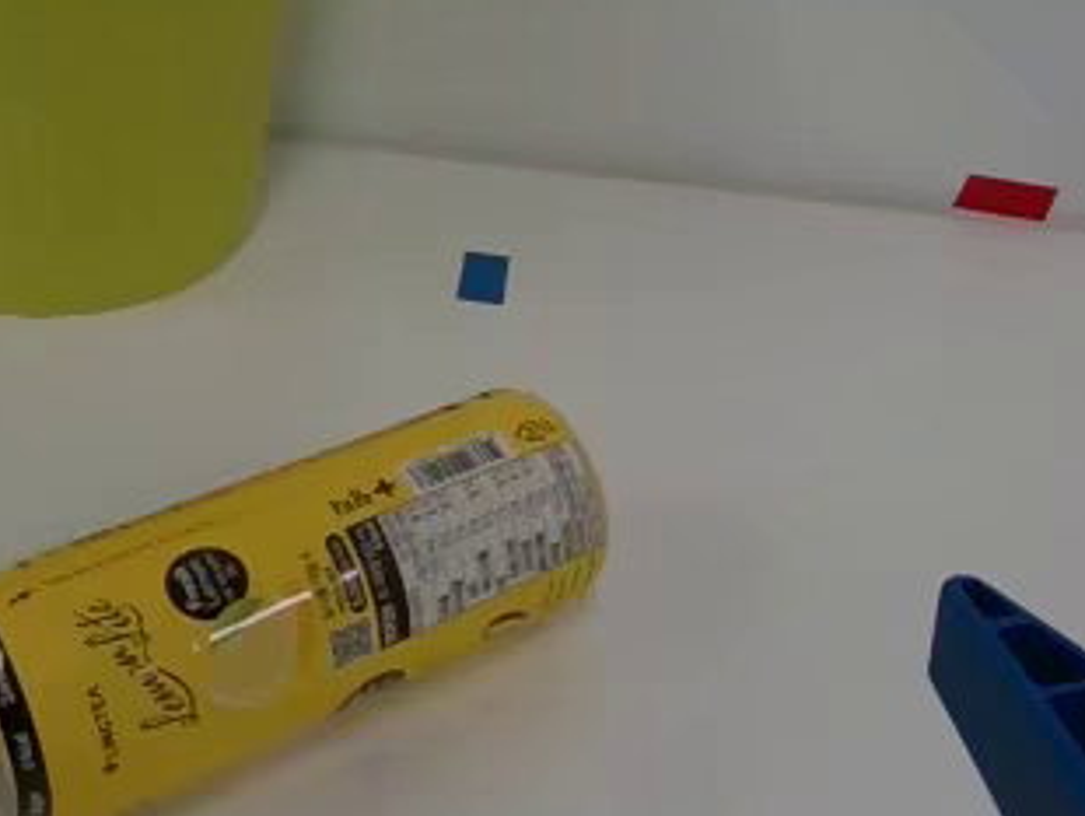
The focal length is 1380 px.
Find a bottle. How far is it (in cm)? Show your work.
Pixel: (138, 667)
Edges: (192, 503), (289, 735)
Size in the image = sqrt((289 - 192)**2 + (735 - 503)**2) = 251 px
Physical size ~ 6.0 cm
Depth = focal length * physical size / size in the image = 1380 * 6.0 / 251 = 33.0 cm
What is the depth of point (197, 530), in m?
0.332
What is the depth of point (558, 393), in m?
0.495
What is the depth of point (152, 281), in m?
0.519
